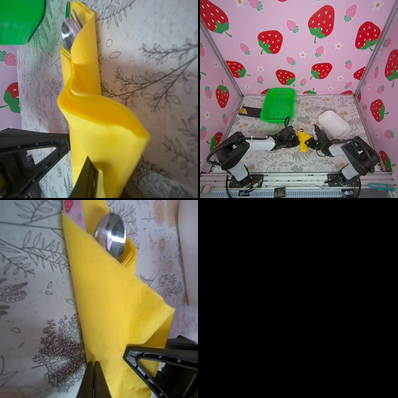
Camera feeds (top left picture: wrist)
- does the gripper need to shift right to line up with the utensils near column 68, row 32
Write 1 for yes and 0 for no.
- 0
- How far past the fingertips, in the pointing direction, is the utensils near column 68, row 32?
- 4.4 cm
